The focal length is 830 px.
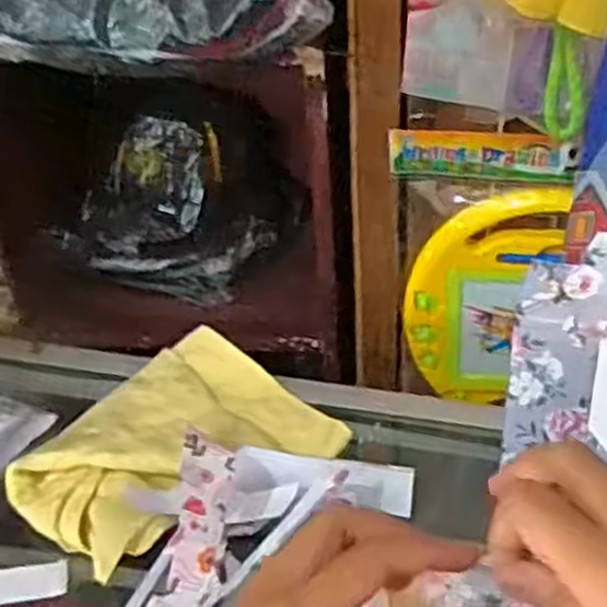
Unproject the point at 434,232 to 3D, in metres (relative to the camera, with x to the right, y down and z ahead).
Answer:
(0.126, -0.068, 0.785)

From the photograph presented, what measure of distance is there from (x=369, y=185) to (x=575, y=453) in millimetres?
530

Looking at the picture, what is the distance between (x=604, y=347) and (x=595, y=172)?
17.8 cm

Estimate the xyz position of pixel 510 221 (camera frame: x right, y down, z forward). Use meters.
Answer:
(0.194, -0.077, 0.761)

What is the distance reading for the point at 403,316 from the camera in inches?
33.37

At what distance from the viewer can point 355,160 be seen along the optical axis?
77.1cm

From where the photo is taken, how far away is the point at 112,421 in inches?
22.76

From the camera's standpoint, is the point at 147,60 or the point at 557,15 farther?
the point at 147,60

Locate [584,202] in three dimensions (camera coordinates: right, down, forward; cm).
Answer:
(20.5, -7.4, 58.6)

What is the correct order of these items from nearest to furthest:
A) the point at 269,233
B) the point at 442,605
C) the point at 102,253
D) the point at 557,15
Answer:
the point at 442,605
the point at 557,15
the point at 102,253
the point at 269,233

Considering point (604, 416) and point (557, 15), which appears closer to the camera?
point (604, 416)

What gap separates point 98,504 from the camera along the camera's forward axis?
52.5 cm

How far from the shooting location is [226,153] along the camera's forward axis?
0.983 meters

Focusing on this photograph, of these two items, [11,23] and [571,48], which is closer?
[571,48]

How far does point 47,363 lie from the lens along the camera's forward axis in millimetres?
720

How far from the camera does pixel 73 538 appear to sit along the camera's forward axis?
520mm

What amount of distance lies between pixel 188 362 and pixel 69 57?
29.2 cm

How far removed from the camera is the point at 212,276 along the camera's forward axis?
38.23 inches

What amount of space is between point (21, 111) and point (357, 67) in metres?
0.368

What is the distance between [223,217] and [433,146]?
33.5 cm

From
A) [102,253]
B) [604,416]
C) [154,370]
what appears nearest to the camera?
[604,416]

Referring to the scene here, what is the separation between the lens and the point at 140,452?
0.557m

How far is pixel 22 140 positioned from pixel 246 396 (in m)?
0.442
